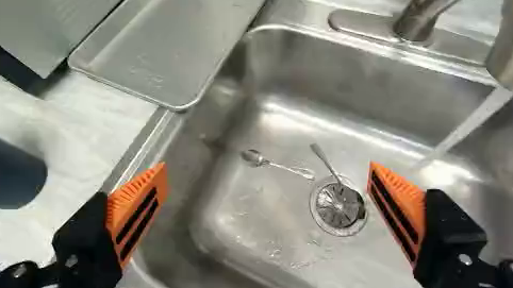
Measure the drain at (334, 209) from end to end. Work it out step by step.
Physical span ≈ 10.0 cm
Edges: (319, 225), (355, 190)
Span in pixels = √((355 − 319)² + (225 − 190)²) = 50 px
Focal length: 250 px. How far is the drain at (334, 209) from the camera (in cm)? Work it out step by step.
Depth = focal length × physical span ÷ span in pixels = 250 × 10.0 ÷ 50 = 50.0 cm
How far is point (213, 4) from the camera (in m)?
0.474
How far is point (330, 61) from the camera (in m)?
0.460
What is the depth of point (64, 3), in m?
0.361
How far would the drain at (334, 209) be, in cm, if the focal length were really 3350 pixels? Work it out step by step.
Depth = focal length × physical span ÷ span in pixels = 3350 × 10.0 ÷ 50 = 670.0 cm
